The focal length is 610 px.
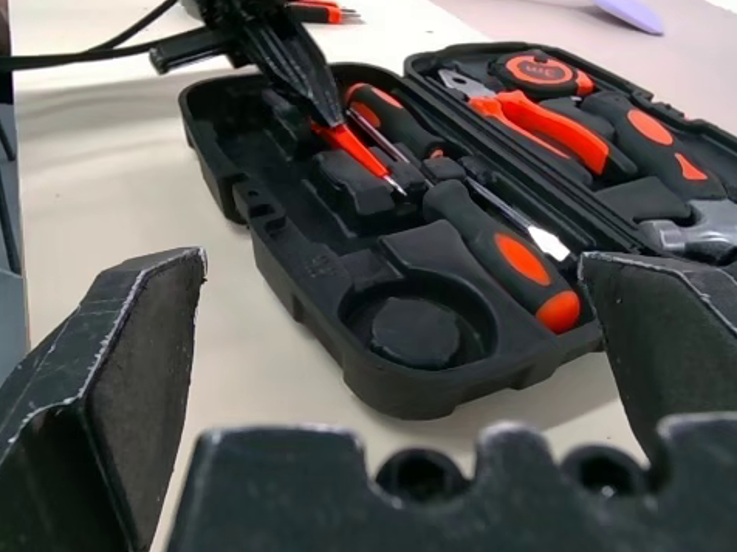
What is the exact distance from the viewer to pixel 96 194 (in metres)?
0.306

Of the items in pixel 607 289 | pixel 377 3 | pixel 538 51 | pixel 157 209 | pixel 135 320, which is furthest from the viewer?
pixel 377 3

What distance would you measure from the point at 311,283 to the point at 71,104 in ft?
0.775

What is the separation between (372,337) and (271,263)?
0.055 m

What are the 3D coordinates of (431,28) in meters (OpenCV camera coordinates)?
(0.058, -0.230, 0.558)

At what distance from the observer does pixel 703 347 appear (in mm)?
71

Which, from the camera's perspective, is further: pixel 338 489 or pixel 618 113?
pixel 618 113

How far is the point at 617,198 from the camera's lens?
30.7cm

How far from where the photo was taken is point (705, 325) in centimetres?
7.1

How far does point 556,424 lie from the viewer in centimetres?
22.7

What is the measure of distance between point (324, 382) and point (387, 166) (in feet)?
0.433

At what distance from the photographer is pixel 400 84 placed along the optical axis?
1.249ft

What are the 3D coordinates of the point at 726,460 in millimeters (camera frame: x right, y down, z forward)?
(29, 15, 50)

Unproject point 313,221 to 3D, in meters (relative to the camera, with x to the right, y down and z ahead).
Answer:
(-0.026, -0.026, 0.293)

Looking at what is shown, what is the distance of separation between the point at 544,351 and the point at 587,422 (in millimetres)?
32

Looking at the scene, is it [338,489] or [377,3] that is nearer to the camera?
[338,489]

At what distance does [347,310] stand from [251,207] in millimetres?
70

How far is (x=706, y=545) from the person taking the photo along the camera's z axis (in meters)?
0.044

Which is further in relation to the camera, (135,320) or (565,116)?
(565,116)

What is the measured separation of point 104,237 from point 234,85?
0.128 m

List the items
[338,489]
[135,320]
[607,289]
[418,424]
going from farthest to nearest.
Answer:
[418,424]
[607,289]
[135,320]
[338,489]

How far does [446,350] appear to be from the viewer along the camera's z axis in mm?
224

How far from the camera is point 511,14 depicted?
62.7cm
